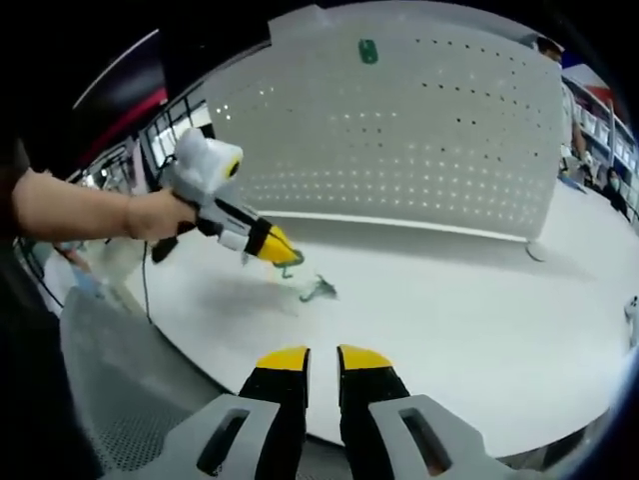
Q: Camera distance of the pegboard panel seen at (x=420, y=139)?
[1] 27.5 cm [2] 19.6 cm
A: [1]
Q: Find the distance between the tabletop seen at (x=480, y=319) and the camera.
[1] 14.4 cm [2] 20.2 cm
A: [2]
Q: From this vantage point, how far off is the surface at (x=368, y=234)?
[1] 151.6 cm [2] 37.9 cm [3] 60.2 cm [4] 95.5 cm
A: [2]
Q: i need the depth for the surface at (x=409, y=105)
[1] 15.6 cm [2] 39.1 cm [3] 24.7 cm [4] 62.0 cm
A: [3]
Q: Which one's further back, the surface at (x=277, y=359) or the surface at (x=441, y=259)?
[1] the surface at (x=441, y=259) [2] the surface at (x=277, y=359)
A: [1]
